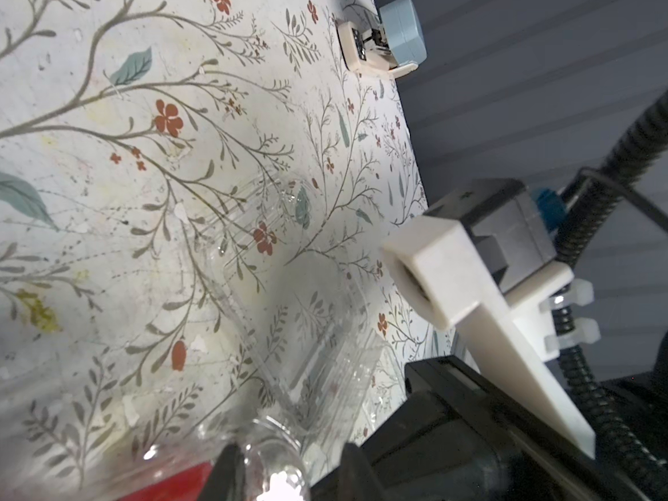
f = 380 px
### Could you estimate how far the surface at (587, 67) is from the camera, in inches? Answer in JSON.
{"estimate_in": 19.6}

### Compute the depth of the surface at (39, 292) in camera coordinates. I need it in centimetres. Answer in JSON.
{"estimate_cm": 10.5}

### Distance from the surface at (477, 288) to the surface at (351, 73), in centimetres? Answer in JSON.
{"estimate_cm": 30.2}

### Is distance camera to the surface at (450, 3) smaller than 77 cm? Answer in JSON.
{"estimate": true}

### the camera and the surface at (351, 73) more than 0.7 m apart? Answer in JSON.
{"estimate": false}

